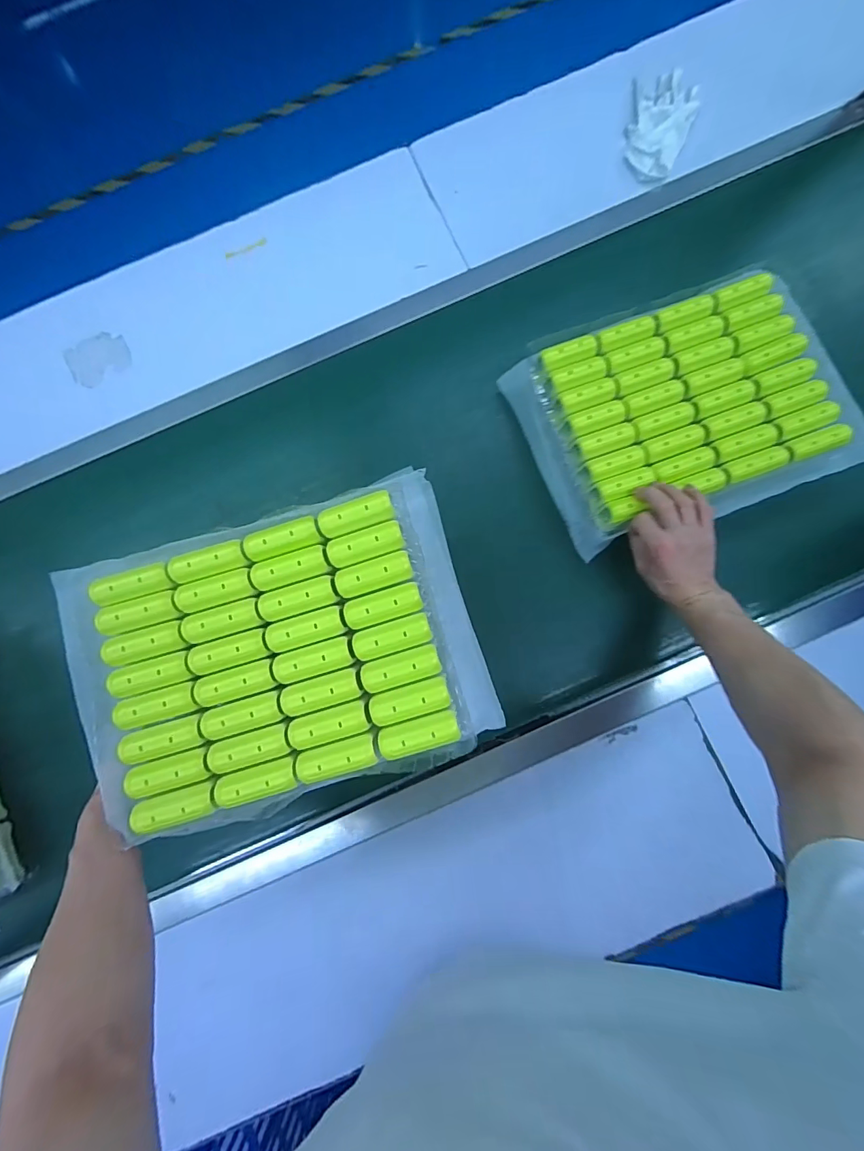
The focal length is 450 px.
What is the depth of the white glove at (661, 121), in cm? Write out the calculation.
Edges: (670, 72), (649, 188)
Physical size ≈ 18.5 cm
Size in the image = √((670 - 649)² + (188 - 72)²) = 118 px
Depth = focal length × physical size / size in the image = 450 × 18.5 / 118 = 70.6 cm
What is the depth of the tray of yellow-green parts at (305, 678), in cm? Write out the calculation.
Edges: (79, 718), (466, 604)
Physical size ≈ 40.5 cm
Size in the image = √((466 - 79)² + (718 - 604)²) = 403 px
Depth = focal length × physical size / size in the image = 450 × 40.5 / 403 = 45.2 cm
